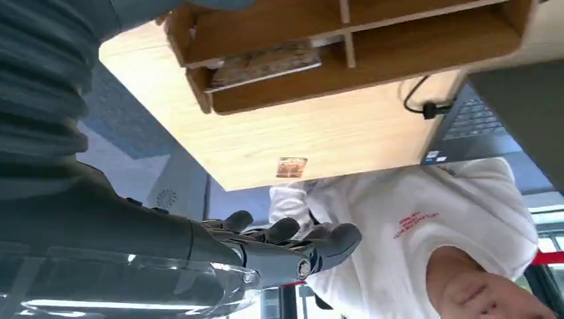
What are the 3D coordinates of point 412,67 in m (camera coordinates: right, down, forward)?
(0.079, -0.057, 0.174)

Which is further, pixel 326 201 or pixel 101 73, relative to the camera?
pixel 101 73

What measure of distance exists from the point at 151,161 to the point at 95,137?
36.0cm

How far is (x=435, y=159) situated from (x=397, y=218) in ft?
0.700

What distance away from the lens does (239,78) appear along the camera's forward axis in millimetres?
135

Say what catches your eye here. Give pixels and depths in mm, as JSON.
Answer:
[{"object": "card", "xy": [262, 63], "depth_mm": 149}]

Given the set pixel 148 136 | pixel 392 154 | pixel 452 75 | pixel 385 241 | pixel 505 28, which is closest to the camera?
pixel 505 28

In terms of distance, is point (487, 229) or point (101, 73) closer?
point (487, 229)

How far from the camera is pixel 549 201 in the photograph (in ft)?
10.245

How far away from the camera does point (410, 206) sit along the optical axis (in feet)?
2.354

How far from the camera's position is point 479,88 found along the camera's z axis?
35.1 centimetres

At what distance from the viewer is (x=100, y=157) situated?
183.8 cm

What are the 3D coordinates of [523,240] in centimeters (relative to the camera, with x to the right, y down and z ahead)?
(52.6, 17.4, 62.2)

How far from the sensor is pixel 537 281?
10.162 ft

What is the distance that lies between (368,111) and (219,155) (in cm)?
26.5

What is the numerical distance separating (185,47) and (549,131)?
349mm

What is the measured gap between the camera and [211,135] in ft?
1.513

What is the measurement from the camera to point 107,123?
5.078 feet
